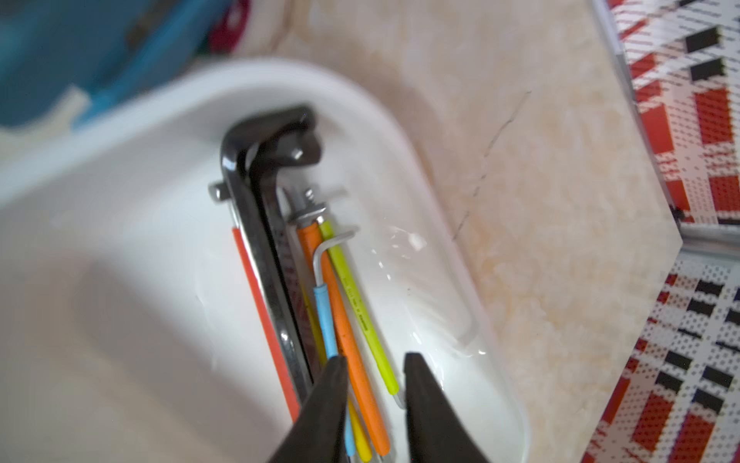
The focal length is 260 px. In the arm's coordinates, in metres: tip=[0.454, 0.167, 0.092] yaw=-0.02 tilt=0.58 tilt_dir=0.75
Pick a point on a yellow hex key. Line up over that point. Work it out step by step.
Yellow hex key: at (343, 271)
Where the gripper would land: (330, 318)
Offset right in the picture ≈ 0.009 m
Offset up in the picture ≈ 0.023 m
Picture right, in the arm's axes = (cos(yaw), sin(yaw)) = (cos(-0.02), sin(-0.02)) = (1.000, -0.020)
Picture up, in the arm's axes = (-sin(yaw), cos(yaw)) = (0.020, 1.000)
Move = offset right · picture right + offset up · picture up = 0.009 · (1.000, -0.020) + 0.023 · (0.020, 1.000) = (0.009, 0.023) m
New position = tip + move = (0.454, 0.167) + (0.009, 0.023) = (0.463, 0.190) m
Distance to move = √(0.009² + 0.023²) = 0.025 m
Lined up to begin with (within 0.02 m)? 0.025 ≥ 0.02, so no
